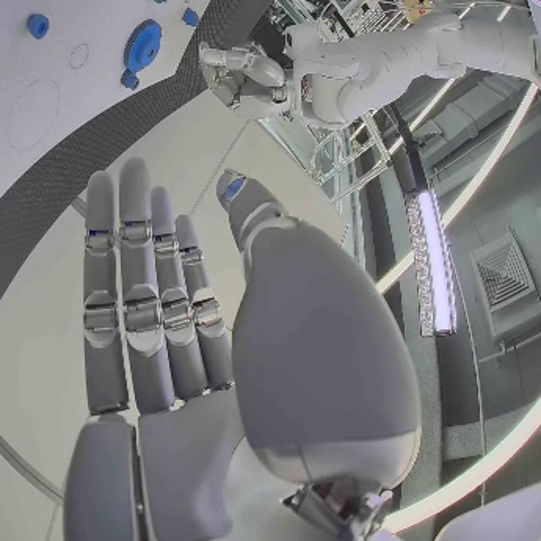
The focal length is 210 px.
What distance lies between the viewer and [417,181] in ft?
2.005

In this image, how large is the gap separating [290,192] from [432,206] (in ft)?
3.220

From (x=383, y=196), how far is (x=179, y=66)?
3.358m

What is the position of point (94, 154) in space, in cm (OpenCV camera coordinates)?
(-29.7, -16.1, 26.2)

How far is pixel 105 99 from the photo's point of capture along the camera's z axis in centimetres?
19.6

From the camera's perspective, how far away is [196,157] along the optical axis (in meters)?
1.183

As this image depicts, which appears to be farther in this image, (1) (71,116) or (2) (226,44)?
(2) (226,44)

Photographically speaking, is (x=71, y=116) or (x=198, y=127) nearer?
(x=71, y=116)

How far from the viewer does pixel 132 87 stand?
20.8 centimetres

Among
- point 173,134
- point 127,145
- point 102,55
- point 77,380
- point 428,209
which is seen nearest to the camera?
point 102,55

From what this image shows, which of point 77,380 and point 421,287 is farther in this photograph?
point 77,380

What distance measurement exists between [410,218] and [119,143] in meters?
0.808

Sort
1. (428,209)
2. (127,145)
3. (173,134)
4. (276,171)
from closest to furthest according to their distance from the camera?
(127,145) → (428,209) → (173,134) → (276,171)

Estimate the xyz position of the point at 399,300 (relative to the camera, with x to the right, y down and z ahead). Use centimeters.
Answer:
(159.5, 29.8, 237.9)

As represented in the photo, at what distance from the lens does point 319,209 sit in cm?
149.4

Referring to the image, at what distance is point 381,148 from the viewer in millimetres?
1293

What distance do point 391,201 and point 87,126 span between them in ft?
11.401

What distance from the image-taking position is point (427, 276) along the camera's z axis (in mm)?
550

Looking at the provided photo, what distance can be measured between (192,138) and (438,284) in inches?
51.93

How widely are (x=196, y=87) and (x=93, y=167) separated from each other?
0.397 meters

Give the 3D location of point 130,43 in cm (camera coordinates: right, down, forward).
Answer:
(-16.1, -22.0, 16.0)

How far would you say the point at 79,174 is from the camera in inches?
9.66

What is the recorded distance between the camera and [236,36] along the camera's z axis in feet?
1.527
